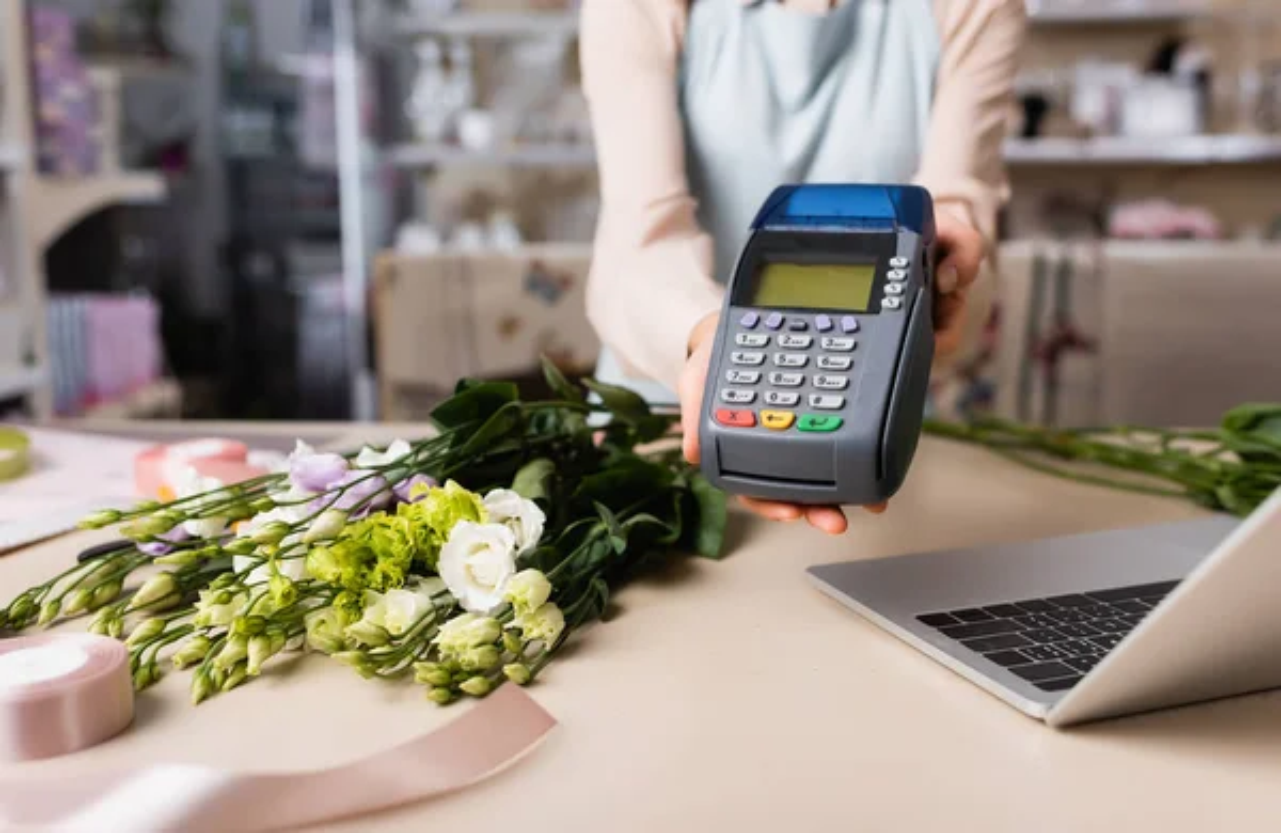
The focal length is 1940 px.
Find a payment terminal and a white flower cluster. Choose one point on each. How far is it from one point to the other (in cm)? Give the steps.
Payment terminal: at (823, 347), depth ~ 120.0 cm
White flower cluster: at (489, 552), depth ~ 113.4 cm
Difference across the image ~ 23.5 cm
Depth difference = 120.0 - 113.4 = 6.6 cm
Distance = sqrt(difference across the image**2 + depth difference**2) = sqrt(23.5**2 + 6.6**2) = 24.4 cm
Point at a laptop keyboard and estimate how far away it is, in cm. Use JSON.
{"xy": [1051, 631], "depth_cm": 114.9}
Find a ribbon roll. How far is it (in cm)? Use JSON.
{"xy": [195, 458], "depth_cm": 145.1}
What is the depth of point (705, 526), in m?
1.35
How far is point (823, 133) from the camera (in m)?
1.95
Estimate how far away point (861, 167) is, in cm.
191.7
